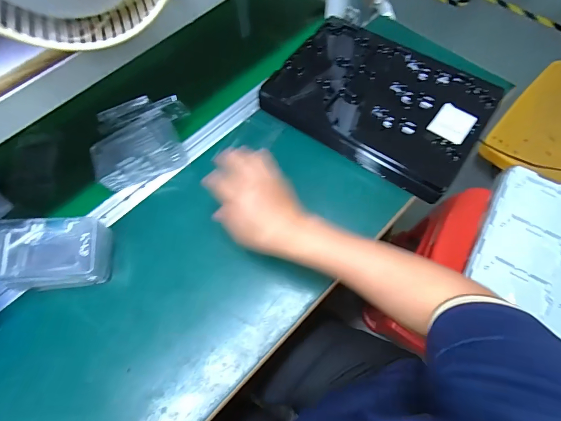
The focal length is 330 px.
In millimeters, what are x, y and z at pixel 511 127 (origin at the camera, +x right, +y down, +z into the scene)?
(795, -287, 1130)

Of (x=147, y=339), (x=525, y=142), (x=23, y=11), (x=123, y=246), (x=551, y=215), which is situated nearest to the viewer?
(x=23, y=11)

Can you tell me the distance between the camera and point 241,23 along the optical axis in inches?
34.76

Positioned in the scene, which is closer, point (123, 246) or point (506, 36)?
point (123, 246)

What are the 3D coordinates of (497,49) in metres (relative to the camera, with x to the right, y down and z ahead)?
(1.170, -0.870, 1.769)

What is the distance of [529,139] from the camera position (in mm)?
1116

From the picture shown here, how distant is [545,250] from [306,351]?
1.594 feet

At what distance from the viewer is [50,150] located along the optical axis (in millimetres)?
565

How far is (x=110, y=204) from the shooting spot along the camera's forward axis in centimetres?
51.2

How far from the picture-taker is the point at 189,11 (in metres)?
0.406

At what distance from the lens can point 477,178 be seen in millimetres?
1233

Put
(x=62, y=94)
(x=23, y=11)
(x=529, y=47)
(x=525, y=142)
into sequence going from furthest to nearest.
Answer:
(x=529, y=47), (x=525, y=142), (x=62, y=94), (x=23, y=11)

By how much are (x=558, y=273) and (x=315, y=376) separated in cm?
48.1

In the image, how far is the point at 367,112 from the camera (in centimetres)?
53.5

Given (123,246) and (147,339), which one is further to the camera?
(123,246)

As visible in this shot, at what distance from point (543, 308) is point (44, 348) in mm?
776

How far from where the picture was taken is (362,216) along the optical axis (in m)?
0.505

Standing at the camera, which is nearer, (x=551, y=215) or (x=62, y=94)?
(x=62, y=94)

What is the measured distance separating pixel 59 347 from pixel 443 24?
2.159 m

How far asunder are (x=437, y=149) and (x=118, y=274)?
0.505m

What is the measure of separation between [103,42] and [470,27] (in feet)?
6.728

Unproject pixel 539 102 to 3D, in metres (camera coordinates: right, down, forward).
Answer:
(0.893, -0.372, 1.132)

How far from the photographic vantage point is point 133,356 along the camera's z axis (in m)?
0.422
